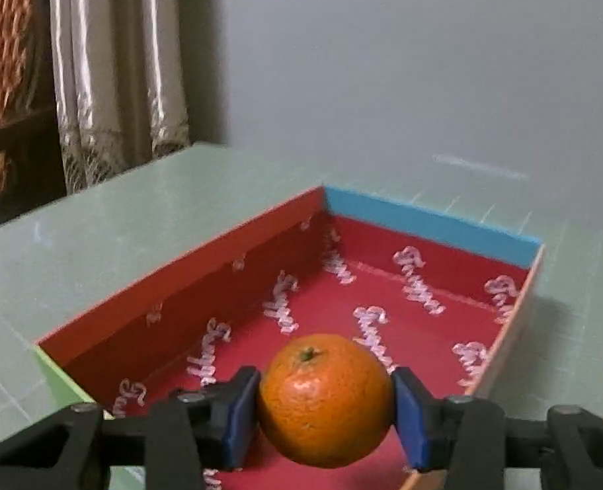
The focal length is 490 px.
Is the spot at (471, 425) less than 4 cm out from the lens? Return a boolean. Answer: False
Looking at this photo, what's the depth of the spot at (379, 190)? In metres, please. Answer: Around 0.527 m
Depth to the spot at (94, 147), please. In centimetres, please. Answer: Around 67.5 cm
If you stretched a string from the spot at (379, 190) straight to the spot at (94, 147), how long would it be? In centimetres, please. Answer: Around 42.7 cm
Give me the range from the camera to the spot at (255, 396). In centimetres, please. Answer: Around 12.0 cm
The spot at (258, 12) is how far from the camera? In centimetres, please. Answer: Around 62.4 cm
